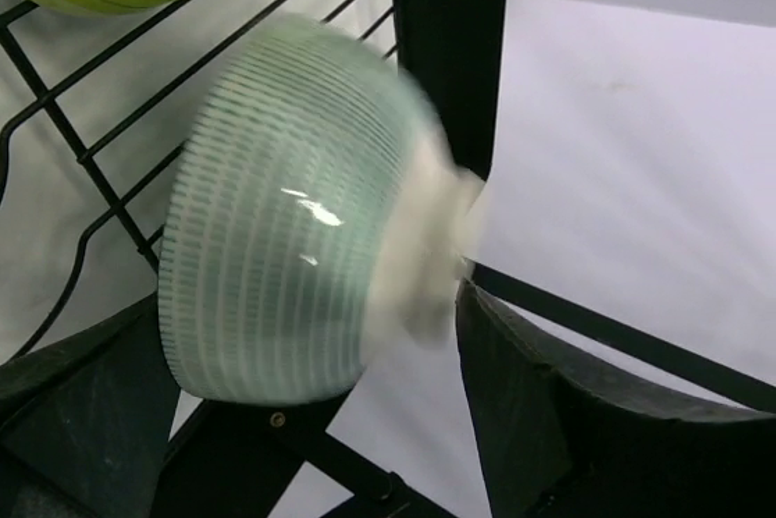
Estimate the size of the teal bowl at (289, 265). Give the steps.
Physical size: about 8.9 cm
Edge pixels: (279, 405), (360, 42)
Apparent size = sqrt((360 - 279)^2 + (405 - 42)^2) = 372 px
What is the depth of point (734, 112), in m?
0.29
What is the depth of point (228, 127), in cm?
10.9
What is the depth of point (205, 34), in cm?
16.5
